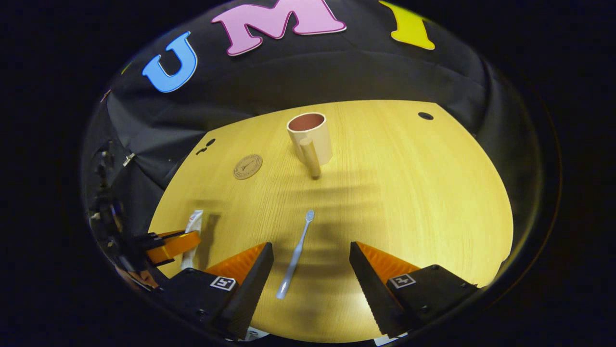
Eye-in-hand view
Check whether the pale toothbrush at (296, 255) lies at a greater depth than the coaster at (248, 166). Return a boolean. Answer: False
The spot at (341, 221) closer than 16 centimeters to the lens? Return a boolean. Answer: False
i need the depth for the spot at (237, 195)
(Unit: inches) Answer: About 13.1 inches.
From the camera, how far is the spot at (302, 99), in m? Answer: About 0.505 meters.
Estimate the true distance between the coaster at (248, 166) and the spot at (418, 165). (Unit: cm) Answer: About 41.4 centimeters.
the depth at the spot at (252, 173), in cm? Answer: About 36.9 centimeters.
